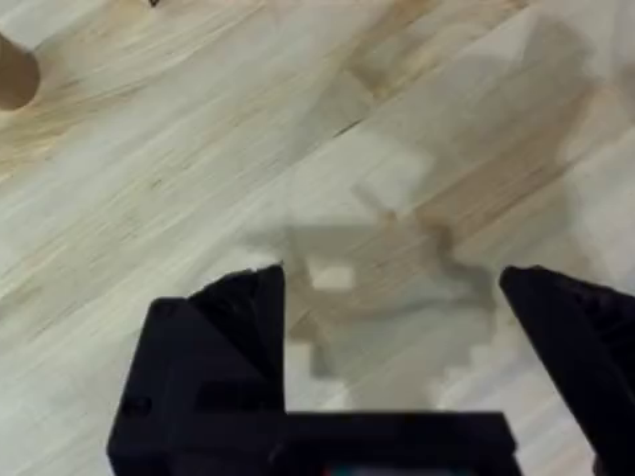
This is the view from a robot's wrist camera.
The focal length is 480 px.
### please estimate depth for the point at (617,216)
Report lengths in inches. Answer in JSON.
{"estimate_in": 16.4}

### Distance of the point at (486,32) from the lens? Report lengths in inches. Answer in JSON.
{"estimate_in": 17.1}

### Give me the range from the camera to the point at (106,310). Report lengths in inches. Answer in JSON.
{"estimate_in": 16.1}

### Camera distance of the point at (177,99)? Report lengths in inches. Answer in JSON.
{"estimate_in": 16.9}

